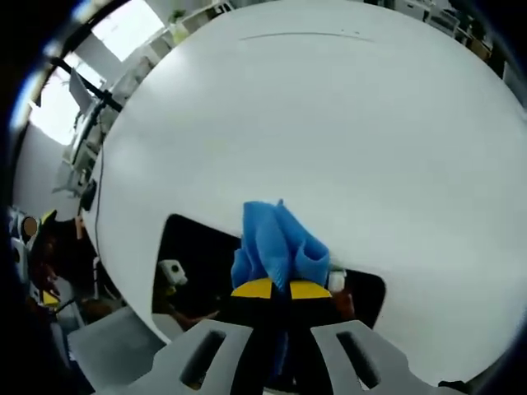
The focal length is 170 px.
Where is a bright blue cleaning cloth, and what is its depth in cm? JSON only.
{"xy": [278, 251], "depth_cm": 11.0}
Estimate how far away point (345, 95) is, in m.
0.165
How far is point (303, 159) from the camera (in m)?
0.156
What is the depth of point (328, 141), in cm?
15.5
